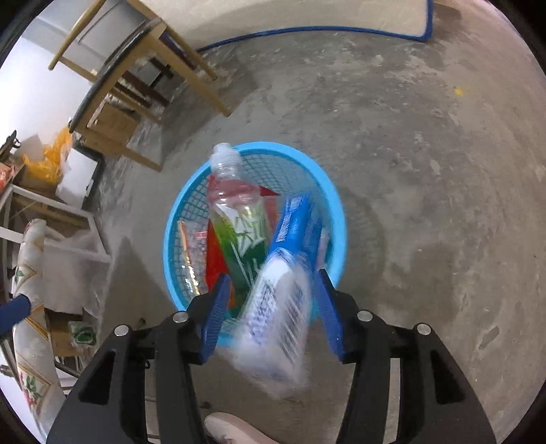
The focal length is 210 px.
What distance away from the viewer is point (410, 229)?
329mm

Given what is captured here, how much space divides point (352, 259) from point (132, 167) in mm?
1030

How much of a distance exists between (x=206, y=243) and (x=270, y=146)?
0.152m

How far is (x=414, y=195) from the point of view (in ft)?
1.102

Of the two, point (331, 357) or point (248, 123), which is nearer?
point (331, 357)

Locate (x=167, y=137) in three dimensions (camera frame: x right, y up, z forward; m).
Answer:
(-0.435, 0.371, 0.757)

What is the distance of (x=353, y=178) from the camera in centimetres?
39.8

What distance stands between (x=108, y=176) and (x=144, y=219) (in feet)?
2.383

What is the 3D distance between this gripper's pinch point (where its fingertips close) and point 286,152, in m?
0.149

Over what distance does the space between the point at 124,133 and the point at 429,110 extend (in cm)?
143.4

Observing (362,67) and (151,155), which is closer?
(362,67)

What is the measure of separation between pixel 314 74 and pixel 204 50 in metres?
0.919

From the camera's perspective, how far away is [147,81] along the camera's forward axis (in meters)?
0.961

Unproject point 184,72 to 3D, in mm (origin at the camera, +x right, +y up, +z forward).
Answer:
(-229, 410, 419)

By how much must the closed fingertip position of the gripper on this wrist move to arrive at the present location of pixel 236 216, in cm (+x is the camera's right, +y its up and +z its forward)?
(-3.6, 4.7, 8.9)

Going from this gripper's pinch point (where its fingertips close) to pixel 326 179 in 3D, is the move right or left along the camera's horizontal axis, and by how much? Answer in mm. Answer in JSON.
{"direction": "right", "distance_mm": 53}

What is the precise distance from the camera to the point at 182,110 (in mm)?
767

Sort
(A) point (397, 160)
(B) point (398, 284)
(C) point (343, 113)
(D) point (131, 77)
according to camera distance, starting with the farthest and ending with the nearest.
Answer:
(D) point (131, 77)
(C) point (343, 113)
(A) point (397, 160)
(B) point (398, 284)

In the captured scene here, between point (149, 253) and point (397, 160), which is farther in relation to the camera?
point (149, 253)

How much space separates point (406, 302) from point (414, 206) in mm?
181

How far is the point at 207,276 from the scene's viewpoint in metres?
0.265

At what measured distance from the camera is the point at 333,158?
426mm

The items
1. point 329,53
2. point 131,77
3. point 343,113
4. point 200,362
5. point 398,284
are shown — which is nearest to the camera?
point 200,362

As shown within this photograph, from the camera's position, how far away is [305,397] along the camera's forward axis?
330 mm

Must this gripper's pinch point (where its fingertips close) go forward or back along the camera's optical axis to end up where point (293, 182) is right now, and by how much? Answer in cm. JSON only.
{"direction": "forward", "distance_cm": 13.7}

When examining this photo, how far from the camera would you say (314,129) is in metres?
0.463

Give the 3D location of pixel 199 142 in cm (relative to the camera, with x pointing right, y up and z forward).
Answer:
(-23.9, 28.1, 64.2)
